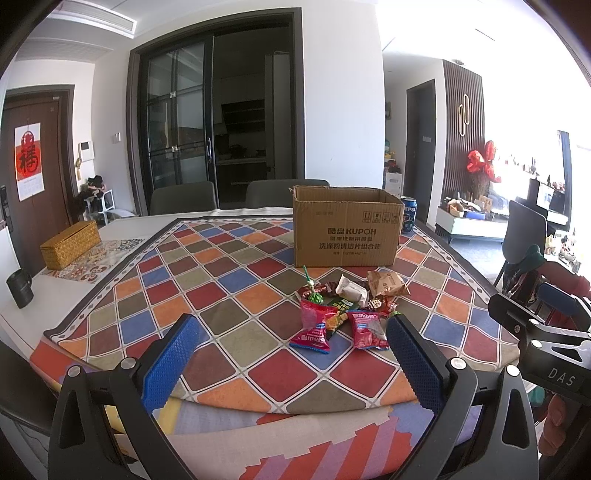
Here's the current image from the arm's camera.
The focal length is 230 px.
For this image, is the tabletop at pixel 122,225 less than 60 inches away from the camera? Yes or no?
=> Yes
For this image, is the point at 331,390 less than 5 inches away from the camera? Yes or no?
=> No
For this image, is the point at 198,110 less than 30 inches away from the camera? Yes or no?
=> No
For this image, is the point at 436,276 less than 30 inches away from the camera? Yes or no?
=> Yes
For this image, is the point at 235,286 less than 35 inches away from the camera? Yes or no?
=> Yes
